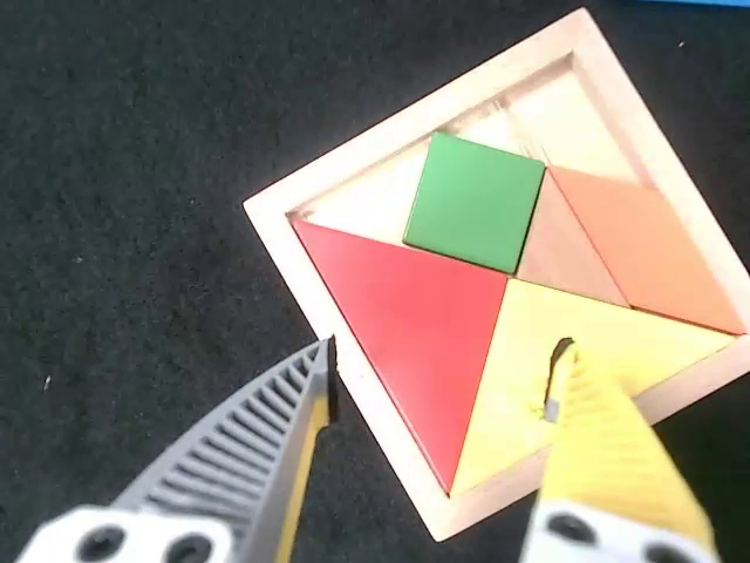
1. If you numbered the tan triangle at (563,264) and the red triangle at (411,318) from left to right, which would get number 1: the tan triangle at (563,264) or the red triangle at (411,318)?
the red triangle
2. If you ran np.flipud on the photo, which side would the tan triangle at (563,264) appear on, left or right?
right
